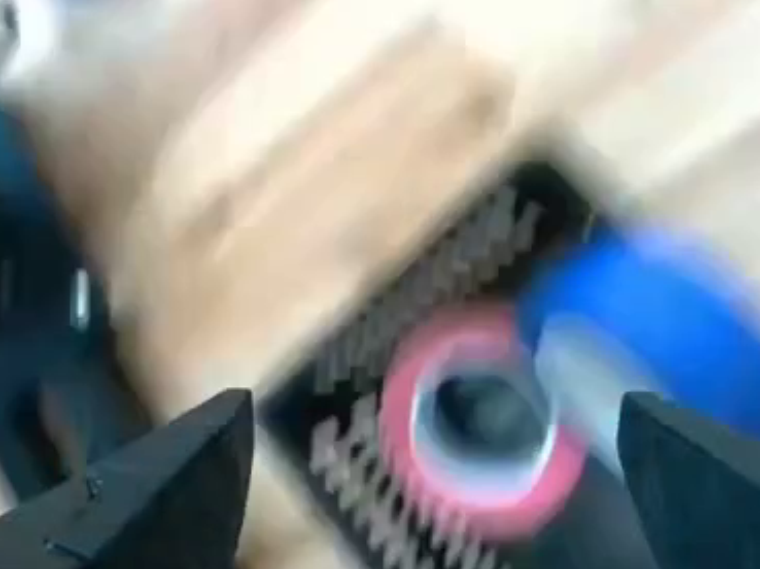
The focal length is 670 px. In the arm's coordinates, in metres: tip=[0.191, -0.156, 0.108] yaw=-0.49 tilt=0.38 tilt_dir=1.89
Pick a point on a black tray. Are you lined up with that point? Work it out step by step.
Black tray: at (419, 312)
Going straight down, the gripper lands at: (493, 345)
Gap right in the picture ≈ -0.023 m
Gap up in the picture ≈ 0.009 m
Picture right, in the arm's axes = (cos(yaw), sin(yaw)) = (cos(-0.49), sin(-0.49)) = (0.882, -0.471)
Picture up, in the arm's axes = (-sin(yaw), cos(yaw)) = (0.471, 0.882)
Move = gap right · picture right + gap up · picture up = -0.023 · (0.882, -0.471) + 0.009 · (0.471, 0.882) = (-0.016, 0.019) m
New position = tip + move = (0.191, -0.156) + (-0.016, 0.019) = (0.175, -0.137) m
Distance to move = √((-0.016)² + 0.019²) = 0.025 m
Lined up (within 0.02 m)? 0.025 ≥ 0.02, so no
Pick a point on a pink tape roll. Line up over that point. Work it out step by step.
Pink tape roll: at (474, 425)
Going straight down, the gripper lands at: (493, 345)
Gap right in the picture ≈ -0.006 m
Gap up in the picture ≈ -0.026 m
Picture right, in the arm's axes = (cos(yaw), sin(yaw)) = (cos(-0.49), sin(-0.49)) = (0.882, -0.471)
Picture up, in the arm's axes = (-sin(yaw), cos(yaw)) = (0.471, 0.882)
Move = gap right · picture right + gap up · picture up = -0.006 · (0.882, -0.471) + (-0.026) · (0.471, 0.882) = (-0.018, -0.020) m
New position = tip + move = (0.191, -0.156) + (-0.018, -0.020) = (0.173, -0.176) m
Distance to move = √((-0.018)² + (-0.020)²) = 0.027 m
Lined up before the move (within 0.02 m)? 0.027 ≥ 0.02, so no
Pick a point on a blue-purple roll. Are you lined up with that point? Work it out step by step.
Blue-purple roll: at (666, 332)
Going straight down, the gripper lands at: (493, 345)
Gap right in the picture ≈ 0.041 m
Gap up in the picture ≈ 0.010 m
Picture right, in the arm's axes = (cos(yaw), sin(yaw)) = (cos(-0.49), sin(-0.49)) = (0.882, -0.471)
Picture up, in the arm's axes = (-sin(yaw), cos(yaw)) = (0.471, 0.882)
Move = gap right · picture right + gap up · picture up = 0.041 · (0.882, -0.471) + 0.010 · (0.471, 0.882) = (0.041, -0.010) m
New position = tip + move = (0.191, -0.156) + (0.041, -0.010) = (0.232, -0.166) m
Distance to move = √(0.041² + (-0.010)²) = 0.042 m
Lined up (within 0.02 m)? 0.042 ≥ 0.02, so no
